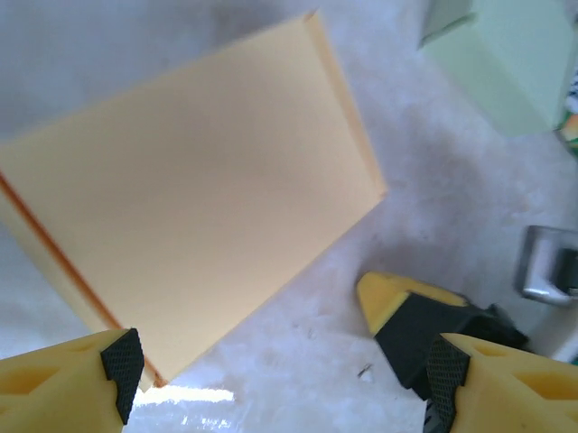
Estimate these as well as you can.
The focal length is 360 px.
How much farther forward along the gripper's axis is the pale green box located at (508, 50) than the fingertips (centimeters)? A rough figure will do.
23 cm in the pointing direction.

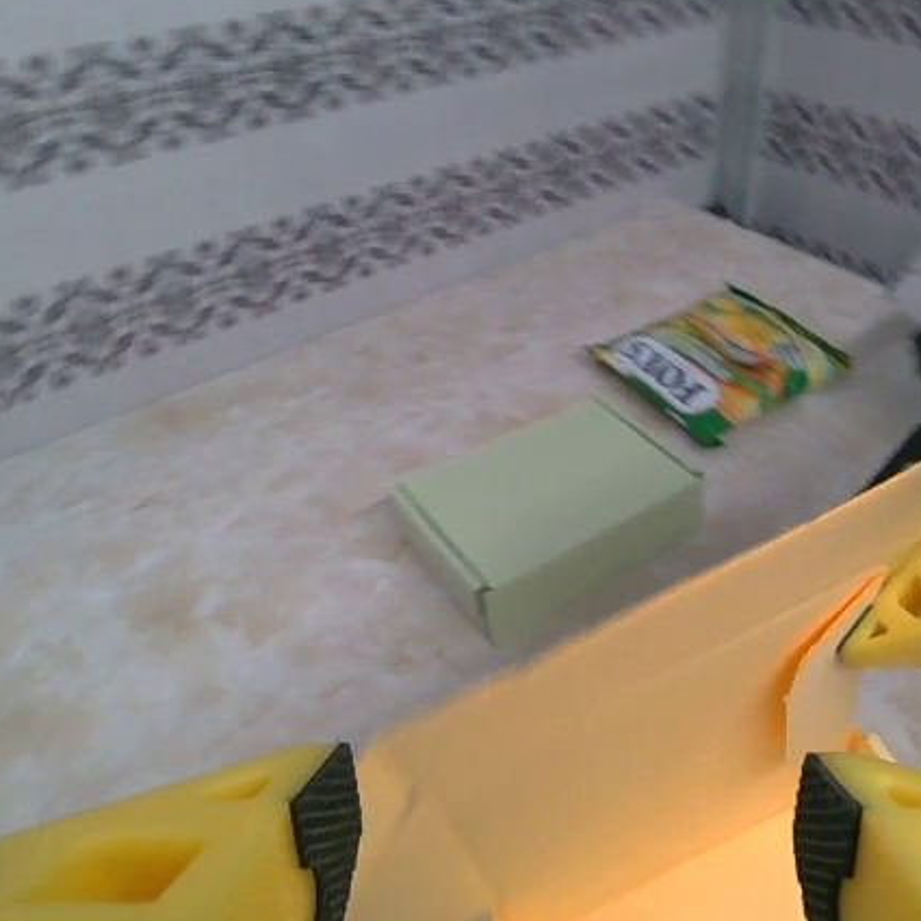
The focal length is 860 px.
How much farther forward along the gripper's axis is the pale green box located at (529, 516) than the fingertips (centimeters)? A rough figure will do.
34 cm in the pointing direction.

